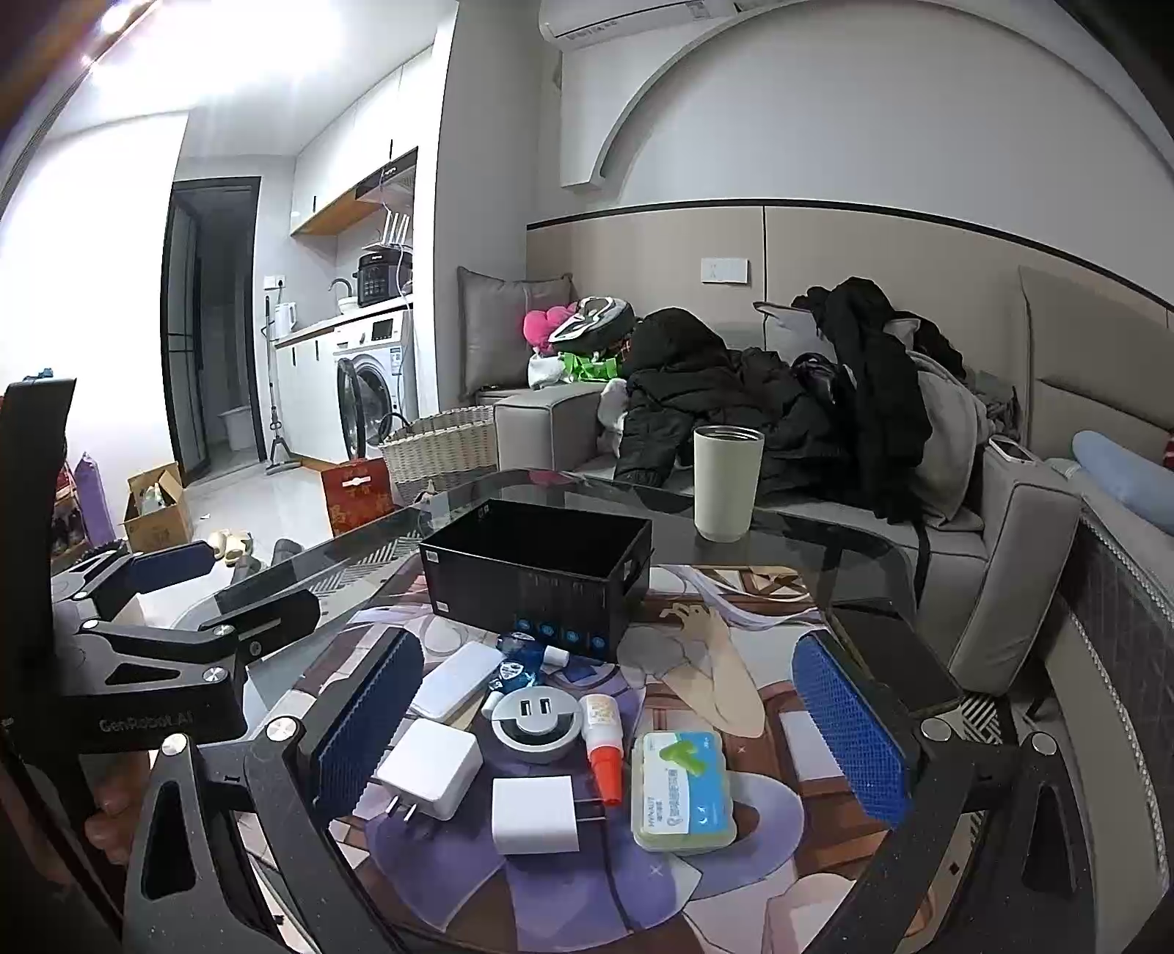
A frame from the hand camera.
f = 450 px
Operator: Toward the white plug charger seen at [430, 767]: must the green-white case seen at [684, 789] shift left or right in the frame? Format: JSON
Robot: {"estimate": "left"}
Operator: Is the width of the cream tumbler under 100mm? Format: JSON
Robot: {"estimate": true}
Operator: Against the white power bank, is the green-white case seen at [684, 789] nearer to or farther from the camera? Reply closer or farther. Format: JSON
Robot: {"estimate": "closer"}
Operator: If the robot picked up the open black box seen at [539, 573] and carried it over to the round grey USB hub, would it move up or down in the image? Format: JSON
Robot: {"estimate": "down"}
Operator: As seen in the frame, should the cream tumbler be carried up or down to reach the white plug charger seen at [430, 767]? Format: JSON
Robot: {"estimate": "down"}
